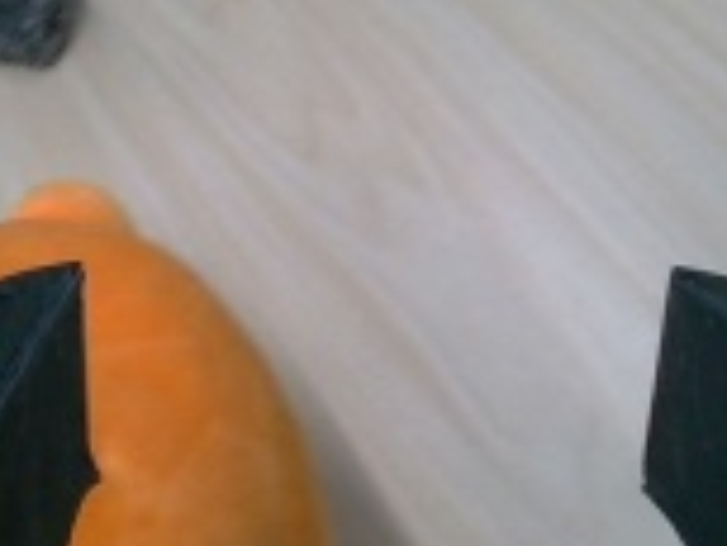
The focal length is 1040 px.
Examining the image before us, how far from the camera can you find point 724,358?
9.2 cm

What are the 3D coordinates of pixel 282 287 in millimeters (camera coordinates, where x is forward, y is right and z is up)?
(300, -24, -4)

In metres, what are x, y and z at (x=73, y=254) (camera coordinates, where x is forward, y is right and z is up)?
(0.196, -0.056, 0.004)

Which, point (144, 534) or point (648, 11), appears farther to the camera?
point (648, 11)

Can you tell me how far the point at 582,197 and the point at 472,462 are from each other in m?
0.095

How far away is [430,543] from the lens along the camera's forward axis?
9.94 inches

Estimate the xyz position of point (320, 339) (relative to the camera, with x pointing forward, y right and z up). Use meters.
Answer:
(0.290, -0.012, -0.019)

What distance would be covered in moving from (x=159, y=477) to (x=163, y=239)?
15.8 centimetres

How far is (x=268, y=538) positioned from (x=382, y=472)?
0.321ft

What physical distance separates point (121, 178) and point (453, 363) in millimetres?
125

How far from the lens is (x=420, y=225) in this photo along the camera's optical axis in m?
0.312

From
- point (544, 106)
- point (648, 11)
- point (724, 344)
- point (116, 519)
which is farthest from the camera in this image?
point (648, 11)

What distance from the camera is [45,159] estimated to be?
1.105ft

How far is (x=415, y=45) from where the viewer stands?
36.1 cm

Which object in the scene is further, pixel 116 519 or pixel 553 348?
pixel 553 348

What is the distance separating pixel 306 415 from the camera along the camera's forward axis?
0.275 metres

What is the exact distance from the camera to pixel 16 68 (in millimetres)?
365

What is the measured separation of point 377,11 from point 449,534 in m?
0.197

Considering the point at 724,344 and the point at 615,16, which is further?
the point at 615,16

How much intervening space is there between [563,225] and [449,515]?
0.098 metres

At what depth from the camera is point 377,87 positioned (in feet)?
1.144

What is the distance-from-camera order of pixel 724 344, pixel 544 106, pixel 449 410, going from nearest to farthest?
pixel 724 344
pixel 449 410
pixel 544 106

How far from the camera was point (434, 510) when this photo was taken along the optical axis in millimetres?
258
